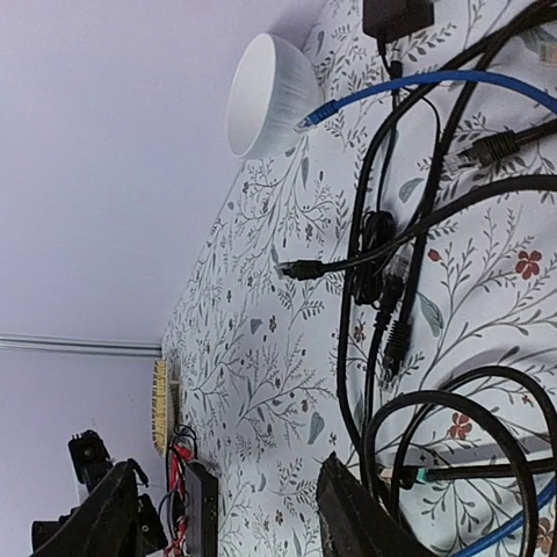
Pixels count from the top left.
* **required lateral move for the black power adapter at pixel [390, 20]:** Right
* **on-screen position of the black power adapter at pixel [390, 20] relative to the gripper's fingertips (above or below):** Above
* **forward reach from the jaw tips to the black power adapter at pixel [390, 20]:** 0.20 meters
